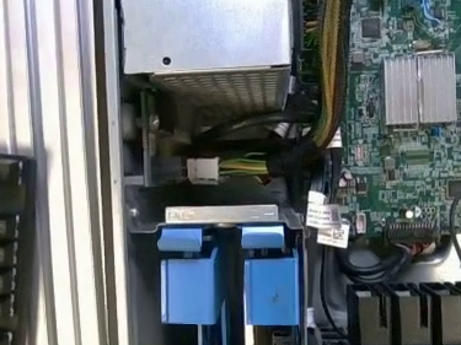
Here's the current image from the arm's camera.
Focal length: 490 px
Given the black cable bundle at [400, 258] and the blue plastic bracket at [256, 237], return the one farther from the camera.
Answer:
the black cable bundle
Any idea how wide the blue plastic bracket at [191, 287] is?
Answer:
approx. 0.9 in
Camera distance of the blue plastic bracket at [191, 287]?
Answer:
approx. 7.4 in
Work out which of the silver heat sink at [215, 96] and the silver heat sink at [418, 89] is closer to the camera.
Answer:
the silver heat sink at [215, 96]
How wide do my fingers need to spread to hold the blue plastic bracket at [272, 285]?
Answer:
approx. 0.8 in
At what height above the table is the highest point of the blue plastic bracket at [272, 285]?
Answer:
approx. 6.0 in
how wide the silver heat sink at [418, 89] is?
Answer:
approx. 1.6 in
